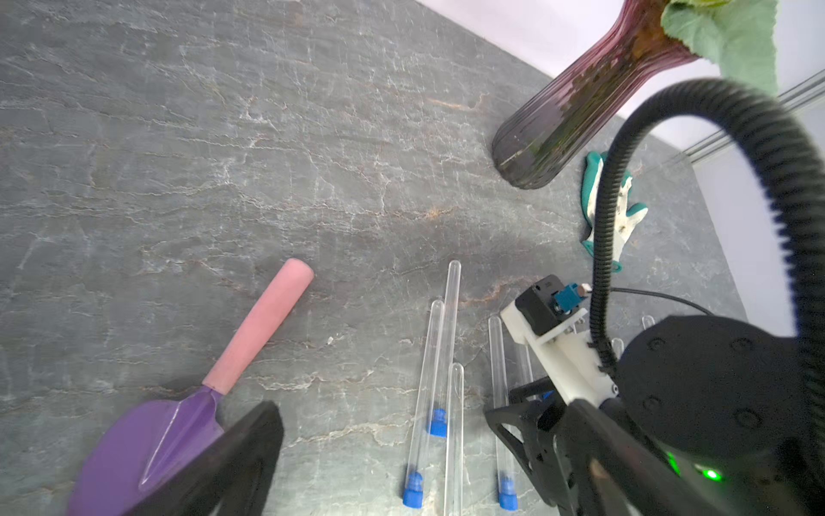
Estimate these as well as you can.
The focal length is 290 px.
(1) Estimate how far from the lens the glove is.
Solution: 47.2 cm
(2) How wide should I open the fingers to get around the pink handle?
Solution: 2.2 cm
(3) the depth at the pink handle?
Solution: 22.3 cm
